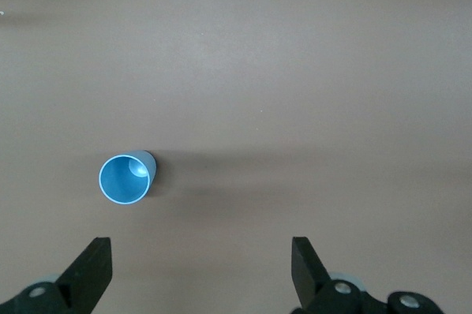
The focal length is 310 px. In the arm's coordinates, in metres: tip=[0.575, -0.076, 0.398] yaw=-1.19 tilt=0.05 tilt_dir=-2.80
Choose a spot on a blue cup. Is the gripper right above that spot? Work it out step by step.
Blue cup: at (127, 175)
Spot straight below the gripper: (216, 131)
Offset right in the picture ≈ -0.165 m
Offset up in the picture ≈ -0.076 m
Picture right, in the arm's axes = (cos(yaw), sin(yaw)) = (cos(-1.19), sin(-1.19)) = (0.372, -0.928)
Picture up, in the arm's axes = (-sin(yaw), cos(yaw)) = (0.928, 0.372)
Move = offset right · picture right + offset up · picture up = -0.165 · (0.372, -0.928) + (-0.076) · (0.928, 0.372) = (-0.132, 0.125) m
New position = tip + move = (0.575, -0.076) + (-0.132, 0.125) = (0.443, 0.049) m
Length of the move = √((-0.132)² + 0.125²) = 0.182 m
Lined up (within 0.02 m)? 0.182 ≥ 0.02, so no
